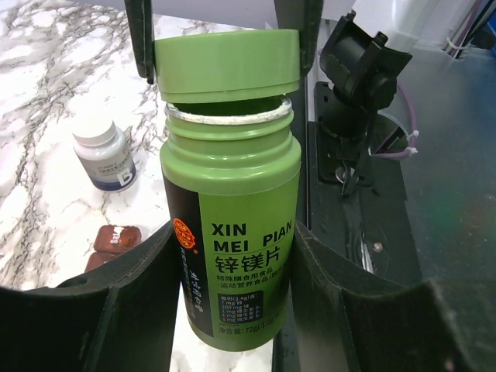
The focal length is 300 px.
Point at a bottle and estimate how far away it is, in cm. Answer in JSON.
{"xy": [231, 154], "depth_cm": 8.7}
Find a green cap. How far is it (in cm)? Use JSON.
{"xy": [249, 63], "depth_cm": 8.2}
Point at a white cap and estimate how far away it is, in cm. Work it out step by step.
Position in the image: (94, 129)
Edges: (75, 137), (111, 118)
Apparent size = sqrt((111 - 75)^2 + (137 - 118)^2) = 41 px
Actual size ≈ 3.7 cm
Distance = focal length * actual size / apparent size = 300 * 3.7 / 41 = 27.1 cm
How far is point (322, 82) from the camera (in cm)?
49.3
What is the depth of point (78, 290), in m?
0.067
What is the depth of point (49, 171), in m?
0.355
